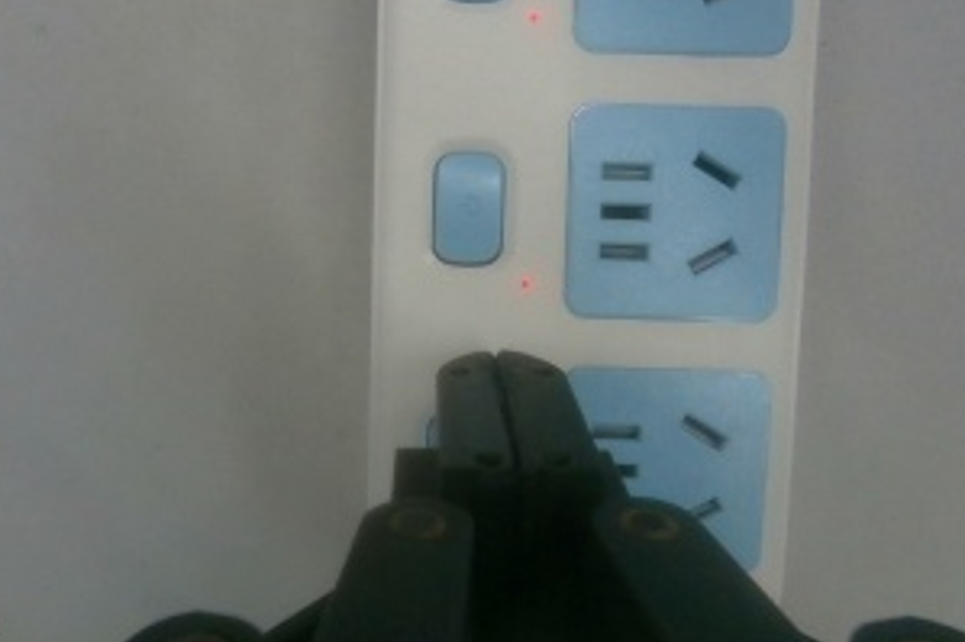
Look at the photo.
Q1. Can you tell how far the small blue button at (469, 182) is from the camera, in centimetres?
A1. About 11.3 cm.

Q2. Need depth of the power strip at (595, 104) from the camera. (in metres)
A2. About 0.111 m.

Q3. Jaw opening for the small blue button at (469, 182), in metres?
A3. About 0.011 m.

